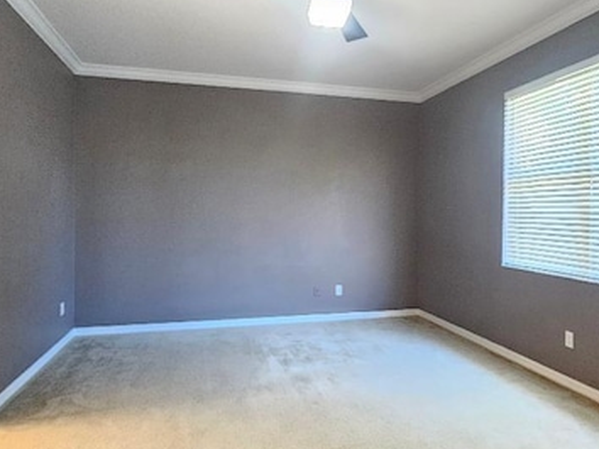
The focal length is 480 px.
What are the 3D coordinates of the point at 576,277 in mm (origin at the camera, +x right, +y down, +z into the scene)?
(2070, 388, 3485)

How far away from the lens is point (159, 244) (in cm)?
539

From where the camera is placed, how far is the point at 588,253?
3396 millimetres

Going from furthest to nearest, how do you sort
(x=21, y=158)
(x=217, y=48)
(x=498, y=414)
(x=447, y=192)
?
1. (x=447, y=192)
2. (x=217, y=48)
3. (x=21, y=158)
4. (x=498, y=414)

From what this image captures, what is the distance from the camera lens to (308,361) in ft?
13.9

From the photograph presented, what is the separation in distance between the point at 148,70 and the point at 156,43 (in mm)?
874

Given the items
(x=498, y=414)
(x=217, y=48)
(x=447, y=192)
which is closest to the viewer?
(x=498, y=414)

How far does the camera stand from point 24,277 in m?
3.72

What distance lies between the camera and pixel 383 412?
314 cm

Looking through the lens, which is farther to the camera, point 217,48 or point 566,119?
point 217,48

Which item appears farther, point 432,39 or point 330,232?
point 330,232

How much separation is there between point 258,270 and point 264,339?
0.93 m

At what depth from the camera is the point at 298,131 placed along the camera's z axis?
568 centimetres

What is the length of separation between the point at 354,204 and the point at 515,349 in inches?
98.6

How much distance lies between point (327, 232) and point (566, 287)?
2.82m

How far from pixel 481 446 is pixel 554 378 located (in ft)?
4.49

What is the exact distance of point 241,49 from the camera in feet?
14.8

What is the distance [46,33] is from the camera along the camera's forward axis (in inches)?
160

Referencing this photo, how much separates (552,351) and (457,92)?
2.84 m

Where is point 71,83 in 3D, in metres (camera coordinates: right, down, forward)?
(-2.32, -1.45, 5.05)

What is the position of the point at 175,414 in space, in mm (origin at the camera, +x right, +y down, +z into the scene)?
(-790, 1217, 3169)

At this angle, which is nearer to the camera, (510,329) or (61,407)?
(61,407)

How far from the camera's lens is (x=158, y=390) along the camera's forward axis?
3.60m
